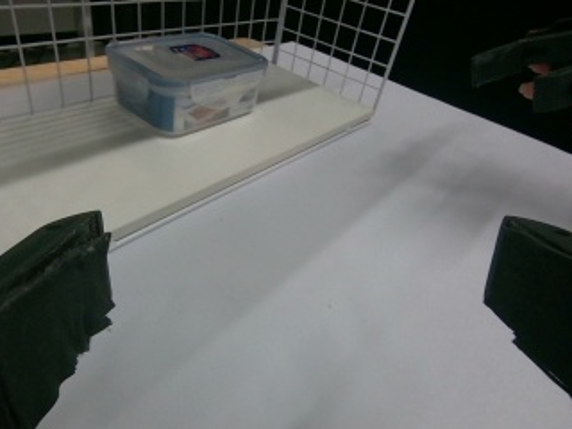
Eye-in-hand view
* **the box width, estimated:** 5.2 inches
